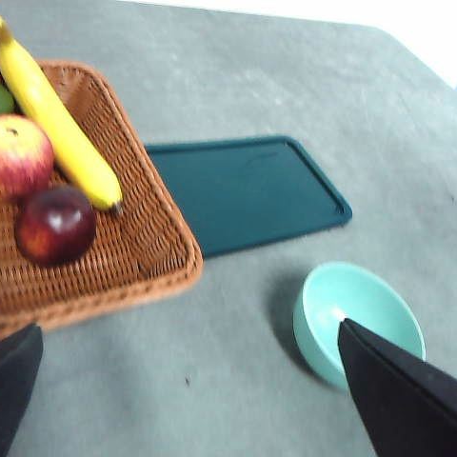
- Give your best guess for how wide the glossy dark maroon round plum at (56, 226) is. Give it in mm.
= 62
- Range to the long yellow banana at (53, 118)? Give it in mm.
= 413
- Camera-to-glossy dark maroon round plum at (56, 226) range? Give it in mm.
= 329
